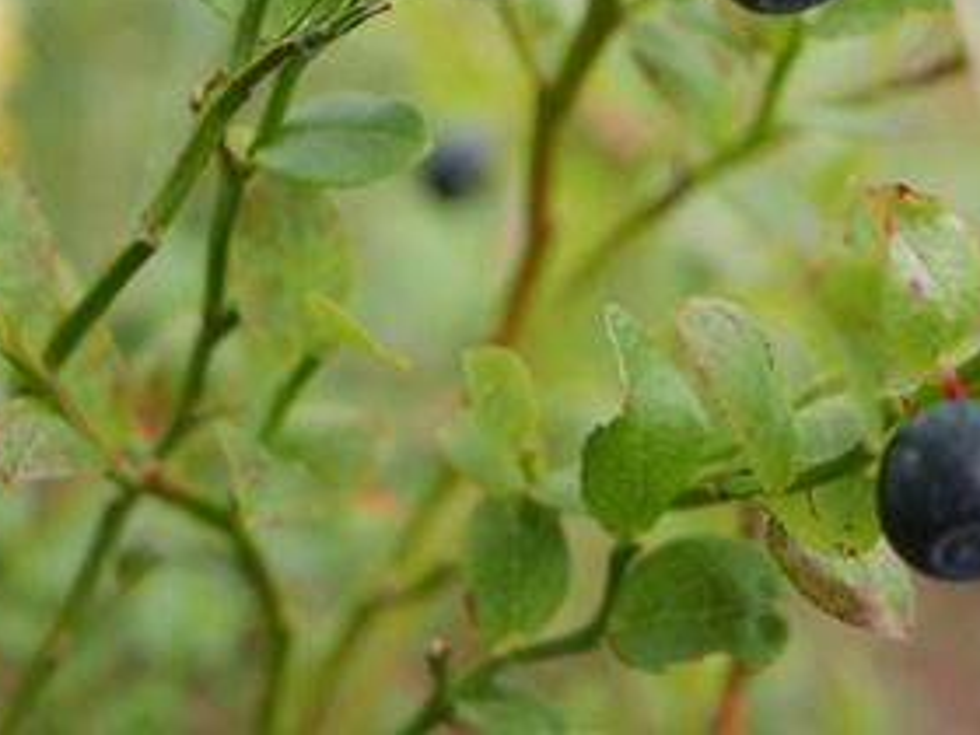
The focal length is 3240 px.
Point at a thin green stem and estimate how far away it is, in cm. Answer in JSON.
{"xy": [194, 169], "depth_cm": 15.6}
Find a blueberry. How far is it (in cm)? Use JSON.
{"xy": [967, 491], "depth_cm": 13.8}
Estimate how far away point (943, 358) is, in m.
0.150
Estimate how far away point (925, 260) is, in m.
0.150
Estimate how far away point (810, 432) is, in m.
0.154
